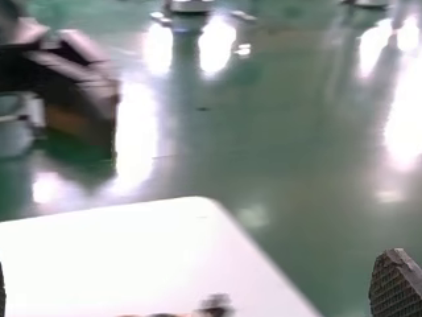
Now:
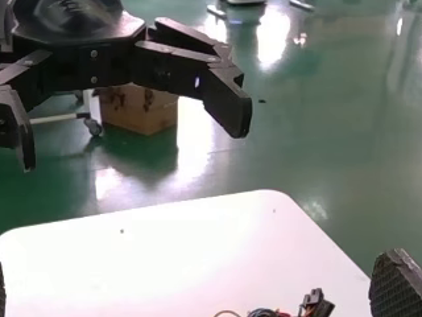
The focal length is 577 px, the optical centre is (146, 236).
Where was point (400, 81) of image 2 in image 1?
[336, 94]
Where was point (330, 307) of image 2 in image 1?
[233, 311]
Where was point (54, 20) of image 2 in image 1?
out of view
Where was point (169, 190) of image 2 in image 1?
[108, 195]
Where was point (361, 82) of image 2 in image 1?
[299, 94]
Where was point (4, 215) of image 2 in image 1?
out of view
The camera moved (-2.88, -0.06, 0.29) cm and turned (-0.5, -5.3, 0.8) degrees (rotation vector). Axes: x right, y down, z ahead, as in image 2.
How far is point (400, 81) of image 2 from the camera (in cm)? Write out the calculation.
Same point in image 1: (336, 94)
Lens distortion: small
Without the rotation = (336, 94) rotated by (0.5, 5.3, -0.8) degrees = (396, 80)
Shift in x = 396 - 400 = -4 px, too small to triangulate
Depth by eye ≈ 313.4 cm
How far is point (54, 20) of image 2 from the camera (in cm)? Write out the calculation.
Same point in image 1: out of view, so can't triangulate
Depth by eye ≈ 32.5 cm
